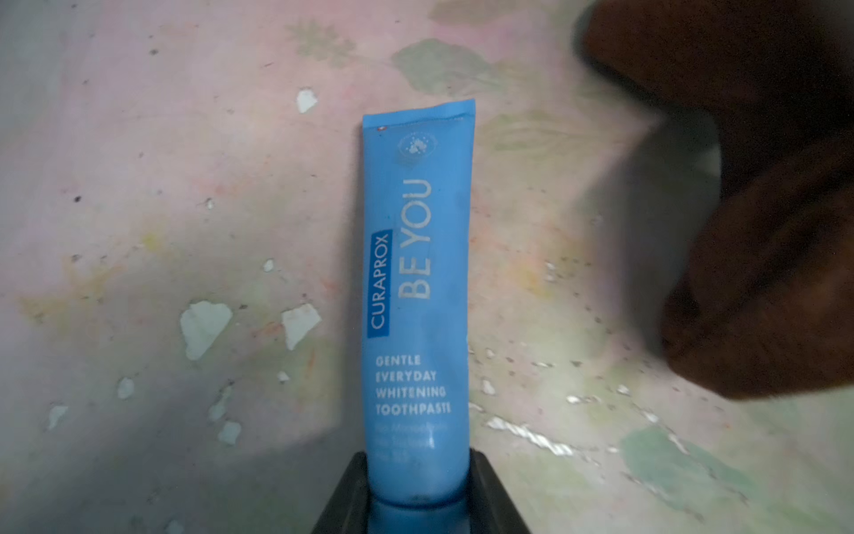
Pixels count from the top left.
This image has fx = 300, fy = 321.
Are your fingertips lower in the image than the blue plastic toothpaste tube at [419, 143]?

Yes.

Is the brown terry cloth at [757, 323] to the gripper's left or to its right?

The brown terry cloth at [757, 323]? right.

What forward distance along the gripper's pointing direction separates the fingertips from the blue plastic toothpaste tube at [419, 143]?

Still 5.1 centimetres.

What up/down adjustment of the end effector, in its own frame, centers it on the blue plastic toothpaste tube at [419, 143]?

Move the gripper 8.2 centimetres up.

